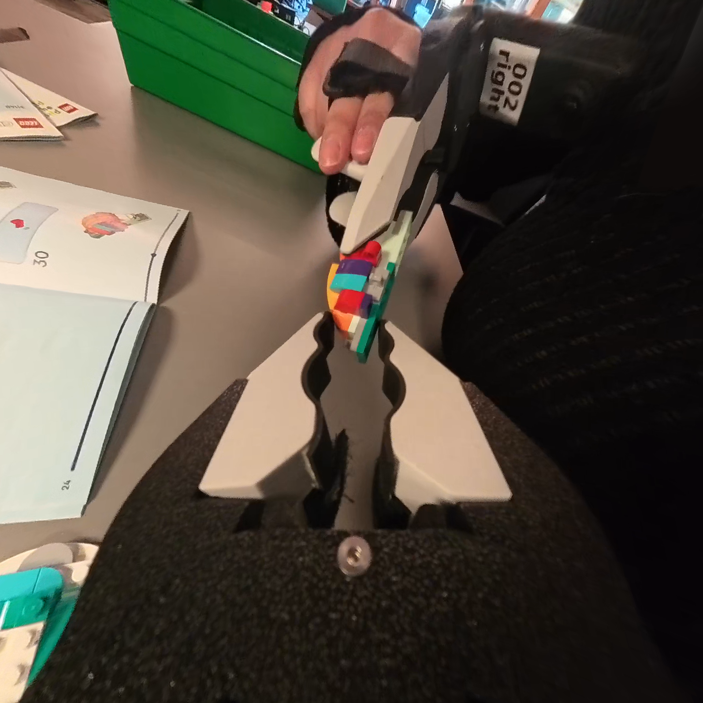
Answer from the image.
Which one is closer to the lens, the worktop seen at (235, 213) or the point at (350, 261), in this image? point at (350, 261)
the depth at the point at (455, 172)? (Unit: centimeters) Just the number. 31.8
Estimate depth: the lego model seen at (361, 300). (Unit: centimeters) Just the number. 12.6
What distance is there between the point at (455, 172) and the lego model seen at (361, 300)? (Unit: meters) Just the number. 0.279
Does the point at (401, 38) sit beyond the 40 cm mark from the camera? No.
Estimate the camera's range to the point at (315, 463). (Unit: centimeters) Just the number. 7.1
